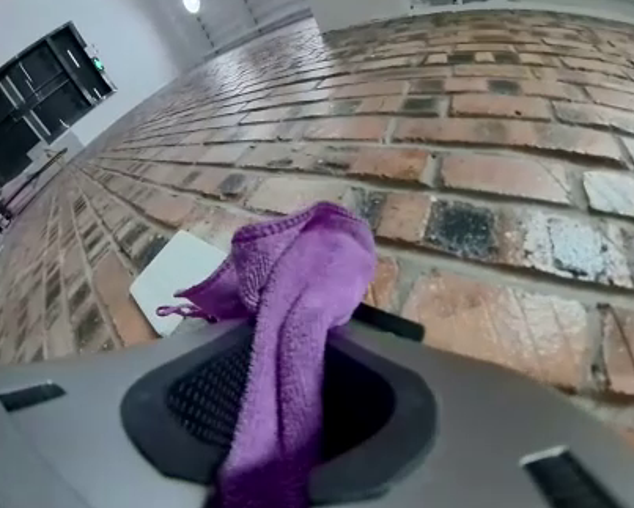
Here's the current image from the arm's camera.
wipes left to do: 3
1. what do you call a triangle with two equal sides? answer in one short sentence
it's called an isosceles triangle.
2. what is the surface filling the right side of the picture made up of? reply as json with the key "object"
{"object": "bricks"}
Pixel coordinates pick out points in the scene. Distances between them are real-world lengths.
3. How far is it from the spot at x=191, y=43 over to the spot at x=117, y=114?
94.4in
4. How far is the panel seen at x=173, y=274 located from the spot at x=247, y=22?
213.3in
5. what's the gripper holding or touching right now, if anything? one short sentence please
it's touching a bunched-up purple cloth.
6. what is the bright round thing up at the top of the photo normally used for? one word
lighting
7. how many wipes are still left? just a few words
3 wipes left
